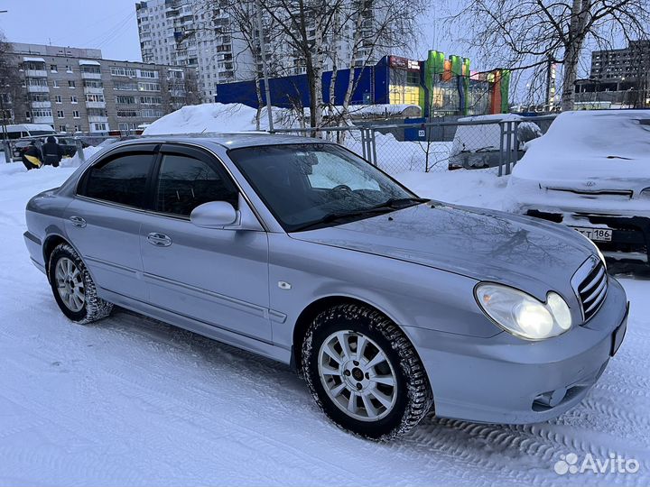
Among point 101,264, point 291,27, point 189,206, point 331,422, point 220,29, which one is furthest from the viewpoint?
point 220,29

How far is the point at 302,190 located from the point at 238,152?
1.64 feet

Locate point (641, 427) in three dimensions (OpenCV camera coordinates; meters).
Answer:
(1.66, 0.97, 2.57)

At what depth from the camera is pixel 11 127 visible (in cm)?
4144

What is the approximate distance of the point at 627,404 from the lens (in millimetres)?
2783

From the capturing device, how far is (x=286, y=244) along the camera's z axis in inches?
107

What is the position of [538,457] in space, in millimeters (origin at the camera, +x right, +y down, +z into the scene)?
(1046, 1050, 2398)

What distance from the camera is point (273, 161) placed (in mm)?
3307

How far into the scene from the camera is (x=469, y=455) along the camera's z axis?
2451 mm

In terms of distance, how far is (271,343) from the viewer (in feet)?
9.36

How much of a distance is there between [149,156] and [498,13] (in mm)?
8998

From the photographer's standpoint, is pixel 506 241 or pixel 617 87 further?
pixel 617 87

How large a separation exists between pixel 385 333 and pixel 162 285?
1.74 meters

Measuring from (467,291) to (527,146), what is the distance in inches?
222

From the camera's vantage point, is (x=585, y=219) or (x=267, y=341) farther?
(x=585, y=219)

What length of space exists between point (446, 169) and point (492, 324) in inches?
466

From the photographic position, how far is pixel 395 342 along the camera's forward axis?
233 cm

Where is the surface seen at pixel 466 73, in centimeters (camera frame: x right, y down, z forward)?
(354, -426, 1227)

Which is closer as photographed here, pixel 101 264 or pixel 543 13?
pixel 101 264

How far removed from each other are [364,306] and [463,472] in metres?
0.91

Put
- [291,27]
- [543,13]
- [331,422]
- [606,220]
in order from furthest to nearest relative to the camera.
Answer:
[291,27] > [543,13] > [606,220] > [331,422]

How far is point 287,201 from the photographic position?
3029mm

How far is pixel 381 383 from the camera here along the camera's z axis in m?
2.45
